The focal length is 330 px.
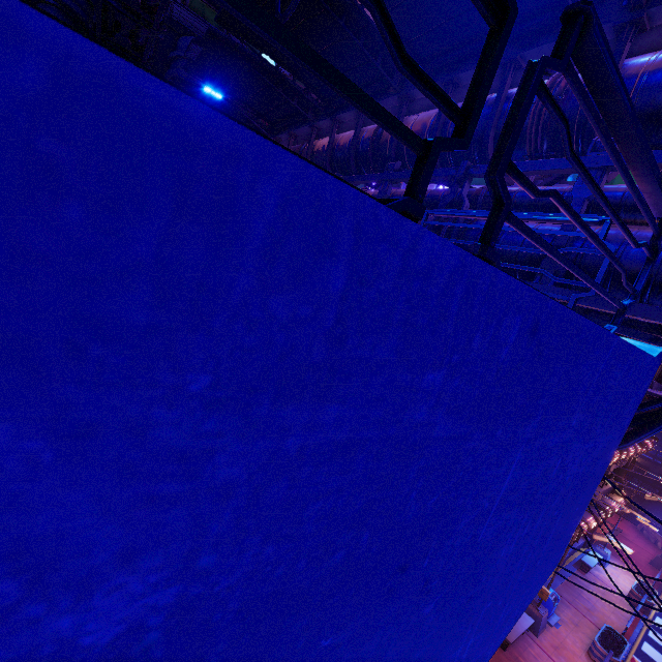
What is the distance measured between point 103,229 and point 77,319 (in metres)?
0.17

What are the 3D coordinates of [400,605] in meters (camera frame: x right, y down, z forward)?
(0.38, 1.49, 1.79)

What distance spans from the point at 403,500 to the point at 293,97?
1469 centimetres

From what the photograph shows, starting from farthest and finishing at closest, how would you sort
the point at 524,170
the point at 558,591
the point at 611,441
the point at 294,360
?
the point at 558,591 > the point at 524,170 > the point at 611,441 > the point at 294,360

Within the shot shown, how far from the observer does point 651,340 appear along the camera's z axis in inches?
215

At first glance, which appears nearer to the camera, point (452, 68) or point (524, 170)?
point (524, 170)

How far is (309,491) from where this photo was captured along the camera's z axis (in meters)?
1.09

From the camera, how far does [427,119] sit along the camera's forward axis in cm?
866

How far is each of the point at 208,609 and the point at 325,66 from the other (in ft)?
5.45

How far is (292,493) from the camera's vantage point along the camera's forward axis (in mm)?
1049

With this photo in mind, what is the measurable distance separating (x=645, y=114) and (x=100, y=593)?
811 centimetres

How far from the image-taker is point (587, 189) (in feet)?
17.7

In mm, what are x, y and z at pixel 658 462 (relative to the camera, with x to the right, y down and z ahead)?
(42252, 17021, 42719)

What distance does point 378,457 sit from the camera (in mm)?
1242

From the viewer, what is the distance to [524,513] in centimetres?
252

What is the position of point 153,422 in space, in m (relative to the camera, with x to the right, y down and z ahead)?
(-0.39, 0.20, 0.73)

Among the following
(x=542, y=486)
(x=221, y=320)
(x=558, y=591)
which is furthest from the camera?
(x=558, y=591)

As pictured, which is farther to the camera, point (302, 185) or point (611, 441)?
point (611, 441)

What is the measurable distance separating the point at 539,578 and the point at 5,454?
4825mm

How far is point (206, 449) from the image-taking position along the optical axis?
83 cm

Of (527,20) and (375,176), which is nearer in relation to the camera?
(527,20)

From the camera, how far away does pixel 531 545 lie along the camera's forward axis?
9.64 feet

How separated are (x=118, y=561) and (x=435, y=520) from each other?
1445 mm
